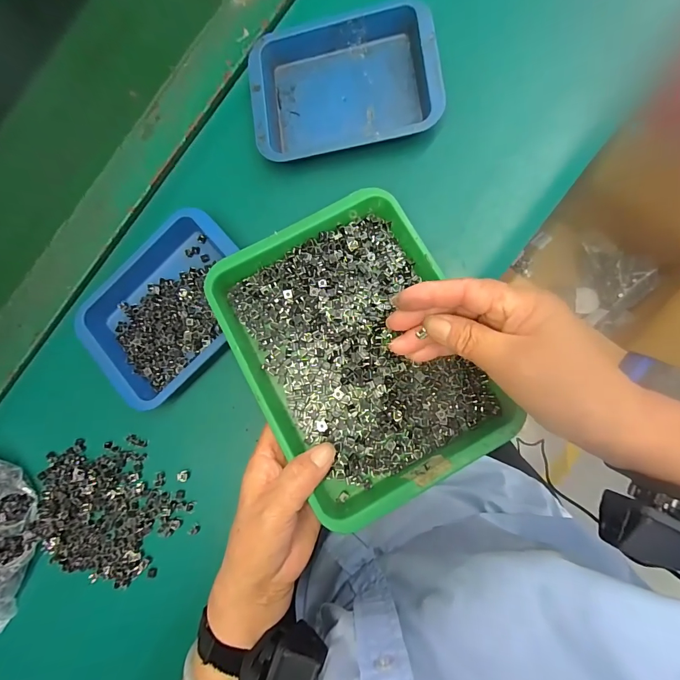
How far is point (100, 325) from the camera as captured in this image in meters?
0.332

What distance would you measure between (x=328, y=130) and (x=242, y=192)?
0.096 m

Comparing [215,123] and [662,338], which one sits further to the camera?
[662,338]

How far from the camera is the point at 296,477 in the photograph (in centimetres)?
23.6

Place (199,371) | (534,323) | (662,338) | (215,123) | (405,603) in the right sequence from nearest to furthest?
(534,323) → (405,603) → (199,371) → (215,123) → (662,338)

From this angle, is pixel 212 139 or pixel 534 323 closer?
pixel 534 323

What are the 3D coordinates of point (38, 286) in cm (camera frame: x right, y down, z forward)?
(-29.5, -5.2, 35.7)

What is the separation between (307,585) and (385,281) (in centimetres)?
35.1

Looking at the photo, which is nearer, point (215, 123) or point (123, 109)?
point (215, 123)

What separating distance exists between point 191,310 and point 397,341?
19.2 cm

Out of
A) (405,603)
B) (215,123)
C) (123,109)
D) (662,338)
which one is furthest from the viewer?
(662,338)

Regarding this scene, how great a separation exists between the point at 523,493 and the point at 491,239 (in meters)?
0.278

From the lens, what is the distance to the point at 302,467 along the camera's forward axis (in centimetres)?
23.8

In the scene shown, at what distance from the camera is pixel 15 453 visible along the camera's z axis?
0.341 meters

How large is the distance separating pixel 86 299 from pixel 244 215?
164mm

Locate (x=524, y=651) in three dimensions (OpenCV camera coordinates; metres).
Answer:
(0.097, 0.163, 0.190)

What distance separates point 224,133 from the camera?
344 millimetres

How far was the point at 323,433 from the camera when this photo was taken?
270mm

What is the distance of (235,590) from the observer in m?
0.245

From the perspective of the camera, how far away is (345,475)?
0.871ft

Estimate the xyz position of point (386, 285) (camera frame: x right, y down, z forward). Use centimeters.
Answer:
(3.7, -4.3, 29.0)

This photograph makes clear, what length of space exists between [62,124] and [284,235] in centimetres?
29.3

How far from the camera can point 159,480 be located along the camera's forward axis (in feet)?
1.049
